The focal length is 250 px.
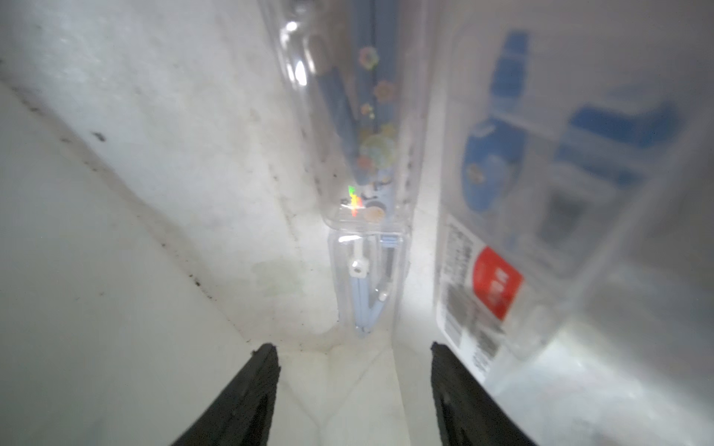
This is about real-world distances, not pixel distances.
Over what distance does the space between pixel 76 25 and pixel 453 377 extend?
5.84 inches

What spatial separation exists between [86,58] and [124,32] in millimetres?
16

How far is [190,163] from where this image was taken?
0.350ft

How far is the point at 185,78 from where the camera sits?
3.34 inches

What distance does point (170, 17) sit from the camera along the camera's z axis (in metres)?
0.07

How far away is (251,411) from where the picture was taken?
7.5cm

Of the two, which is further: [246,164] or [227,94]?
[246,164]

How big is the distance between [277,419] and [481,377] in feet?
0.57

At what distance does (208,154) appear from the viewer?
106mm

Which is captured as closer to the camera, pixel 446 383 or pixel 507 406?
pixel 446 383

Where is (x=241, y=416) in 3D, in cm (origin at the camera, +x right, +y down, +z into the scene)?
(-3.1, 5.0, 6.8)

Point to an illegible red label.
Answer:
(497, 283)

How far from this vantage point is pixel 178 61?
8.1 centimetres

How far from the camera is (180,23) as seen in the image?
74 mm

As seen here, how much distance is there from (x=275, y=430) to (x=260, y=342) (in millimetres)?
67

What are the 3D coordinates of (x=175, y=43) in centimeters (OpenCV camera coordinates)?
(-5.6, -5.1, 7.8)

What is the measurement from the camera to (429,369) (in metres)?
0.17
